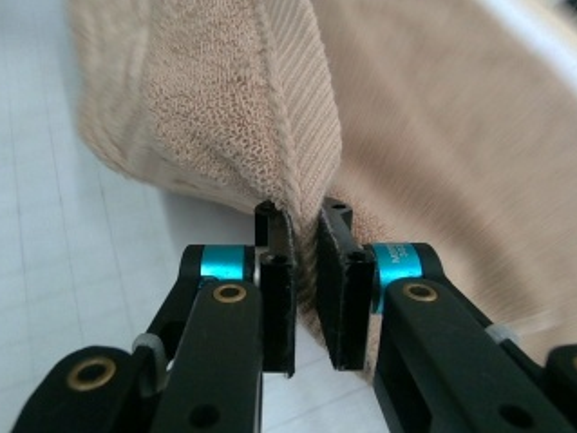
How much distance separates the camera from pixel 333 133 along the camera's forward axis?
14.0 cm

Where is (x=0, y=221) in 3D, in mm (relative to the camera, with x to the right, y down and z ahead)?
(-164, 3, 210)

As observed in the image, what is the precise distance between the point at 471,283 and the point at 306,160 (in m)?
0.159

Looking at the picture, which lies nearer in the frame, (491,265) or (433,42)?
(491,265)

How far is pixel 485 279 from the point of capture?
0.236m

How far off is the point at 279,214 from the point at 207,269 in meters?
0.029

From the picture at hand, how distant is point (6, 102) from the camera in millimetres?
255

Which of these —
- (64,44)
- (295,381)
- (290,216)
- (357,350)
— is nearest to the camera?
(357,350)

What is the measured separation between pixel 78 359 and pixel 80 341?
0.152 meters

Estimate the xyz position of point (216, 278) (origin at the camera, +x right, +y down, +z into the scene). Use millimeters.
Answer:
(-15, 13, 83)

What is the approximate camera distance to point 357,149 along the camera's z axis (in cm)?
27.1

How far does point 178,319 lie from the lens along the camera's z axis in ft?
0.234

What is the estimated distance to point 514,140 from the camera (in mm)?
297

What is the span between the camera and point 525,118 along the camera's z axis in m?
0.312

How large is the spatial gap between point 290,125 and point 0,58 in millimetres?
280

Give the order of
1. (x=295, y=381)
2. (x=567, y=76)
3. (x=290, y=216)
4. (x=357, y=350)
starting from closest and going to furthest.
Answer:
(x=357, y=350)
(x=290, y=216)
(x=295, y=381)
(x=567, y=76)

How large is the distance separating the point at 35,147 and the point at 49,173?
25mm

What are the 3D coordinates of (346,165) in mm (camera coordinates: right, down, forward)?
(38, -33, 263)

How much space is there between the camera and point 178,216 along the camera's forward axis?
0.227 meters

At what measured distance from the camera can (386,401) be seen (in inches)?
2.97

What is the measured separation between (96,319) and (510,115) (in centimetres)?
32.0

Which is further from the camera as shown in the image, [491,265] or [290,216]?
[491,265]
